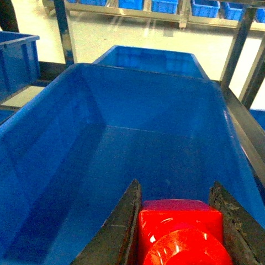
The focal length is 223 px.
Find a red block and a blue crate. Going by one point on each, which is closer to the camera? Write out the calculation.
Red block: pixel (181, 235), depth ≈ 6.8 cm
Blue crate: pixel (112, 166), depth ≈ 49.2 cm
Depths: 6.8 < 49.2
Answer: red block
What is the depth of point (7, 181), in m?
0.297
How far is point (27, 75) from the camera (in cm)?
86.0
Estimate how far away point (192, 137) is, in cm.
58.5
